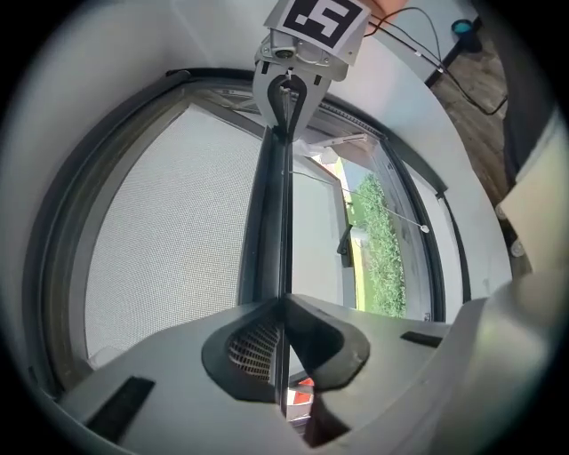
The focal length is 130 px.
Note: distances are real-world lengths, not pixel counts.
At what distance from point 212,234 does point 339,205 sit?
563mm

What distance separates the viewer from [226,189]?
0.334m

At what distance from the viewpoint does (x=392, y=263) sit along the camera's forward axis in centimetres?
293.9

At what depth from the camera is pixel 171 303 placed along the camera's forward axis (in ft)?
0.629

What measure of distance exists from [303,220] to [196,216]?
32.9 cm

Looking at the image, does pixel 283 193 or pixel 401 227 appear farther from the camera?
pixel 401 227

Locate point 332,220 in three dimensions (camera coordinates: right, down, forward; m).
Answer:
(0.208, -0.030, 0.573)

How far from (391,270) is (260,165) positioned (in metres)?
4.164

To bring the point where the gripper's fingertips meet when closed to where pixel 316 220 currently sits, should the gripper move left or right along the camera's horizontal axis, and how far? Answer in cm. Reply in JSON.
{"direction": "right", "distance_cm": 11.1}

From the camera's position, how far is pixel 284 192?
14.0cm

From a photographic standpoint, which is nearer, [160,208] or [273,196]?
[273,196]

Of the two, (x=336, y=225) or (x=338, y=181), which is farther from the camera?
(x=338, y=181)

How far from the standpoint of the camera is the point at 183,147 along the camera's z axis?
0.950 feet

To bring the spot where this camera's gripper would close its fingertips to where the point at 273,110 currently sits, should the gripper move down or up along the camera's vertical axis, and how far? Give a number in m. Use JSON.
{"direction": "up", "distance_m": 0.210}

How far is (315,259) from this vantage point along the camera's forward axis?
1.454 ft

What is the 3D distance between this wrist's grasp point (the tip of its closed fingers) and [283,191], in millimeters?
97

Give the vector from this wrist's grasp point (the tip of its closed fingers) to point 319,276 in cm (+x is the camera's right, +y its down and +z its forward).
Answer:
(10.9, 11.3, 32.0)

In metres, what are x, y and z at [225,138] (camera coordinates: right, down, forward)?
(-0.200, -0.301, 0.379)

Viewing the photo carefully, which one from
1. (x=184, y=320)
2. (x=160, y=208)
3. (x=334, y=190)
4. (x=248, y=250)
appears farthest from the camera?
(x=334, y=190)

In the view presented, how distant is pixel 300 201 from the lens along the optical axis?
488mm

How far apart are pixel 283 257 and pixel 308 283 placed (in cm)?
32.2

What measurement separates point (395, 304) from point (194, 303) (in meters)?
4.149

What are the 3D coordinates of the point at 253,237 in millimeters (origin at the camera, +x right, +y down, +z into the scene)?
(-29, 9, 122)

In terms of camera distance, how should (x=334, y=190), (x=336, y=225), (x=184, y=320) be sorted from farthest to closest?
(x=334, y=190) > (x=336, y=225) > (x=184, y=320)

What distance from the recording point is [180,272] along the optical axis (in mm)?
222

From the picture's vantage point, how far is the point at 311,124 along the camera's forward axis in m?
0.444
